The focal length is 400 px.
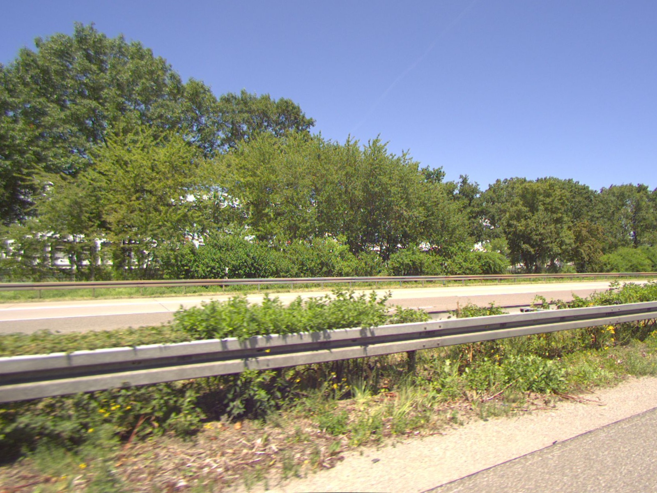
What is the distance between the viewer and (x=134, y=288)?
22.3 meters

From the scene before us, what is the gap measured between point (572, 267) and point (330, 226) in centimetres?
2811

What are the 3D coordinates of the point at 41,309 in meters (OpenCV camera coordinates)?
(-8.73, 1.85, 12.69)

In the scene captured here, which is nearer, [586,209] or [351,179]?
[351,179]

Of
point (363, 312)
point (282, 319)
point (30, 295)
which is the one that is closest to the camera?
point (282, 319)

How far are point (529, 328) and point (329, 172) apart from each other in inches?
998

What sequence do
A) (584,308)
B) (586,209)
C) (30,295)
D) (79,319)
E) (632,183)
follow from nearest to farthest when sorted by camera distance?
(584,308) → (79,319) → (30,295) → (586,209) → (632,183)

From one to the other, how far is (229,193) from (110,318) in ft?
59.5

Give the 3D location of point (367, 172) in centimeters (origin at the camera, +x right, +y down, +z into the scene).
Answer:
(319, -570, 3244)

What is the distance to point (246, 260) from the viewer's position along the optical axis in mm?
25080

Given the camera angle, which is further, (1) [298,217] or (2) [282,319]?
(1) [298,217]

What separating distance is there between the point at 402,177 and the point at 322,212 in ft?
22.8

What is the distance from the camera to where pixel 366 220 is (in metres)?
31.8

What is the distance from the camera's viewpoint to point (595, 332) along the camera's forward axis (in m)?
6.75

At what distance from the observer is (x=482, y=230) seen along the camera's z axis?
5318 cm

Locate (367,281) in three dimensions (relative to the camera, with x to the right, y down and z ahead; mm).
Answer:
(2790, 2362, 28388)

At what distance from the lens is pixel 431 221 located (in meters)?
35.1

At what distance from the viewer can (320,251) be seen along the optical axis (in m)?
27.7

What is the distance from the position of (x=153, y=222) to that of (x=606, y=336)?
81.5 feet

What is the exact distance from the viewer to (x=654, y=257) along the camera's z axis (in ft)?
165

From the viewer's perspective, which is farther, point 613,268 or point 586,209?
point 586,209

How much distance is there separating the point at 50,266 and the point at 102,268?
266 centimetres

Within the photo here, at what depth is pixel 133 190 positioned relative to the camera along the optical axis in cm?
2621
